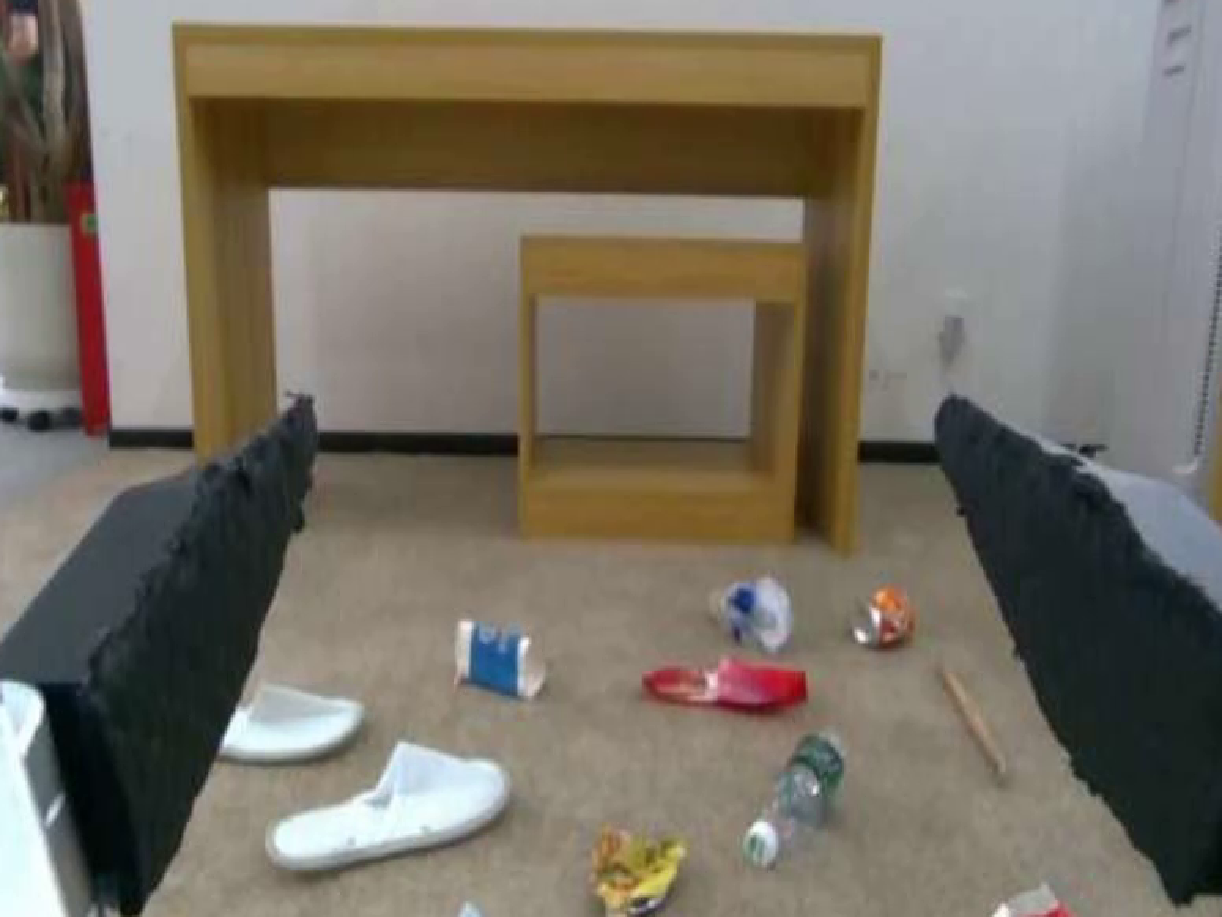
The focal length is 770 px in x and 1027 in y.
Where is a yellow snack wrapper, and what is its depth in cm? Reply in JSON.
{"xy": [632, 867], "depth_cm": 77.0}
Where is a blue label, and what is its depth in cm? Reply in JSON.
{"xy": [496, 649], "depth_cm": 108.8}
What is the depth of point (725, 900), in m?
0.77
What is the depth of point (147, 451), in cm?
217.1
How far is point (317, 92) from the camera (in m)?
1.47
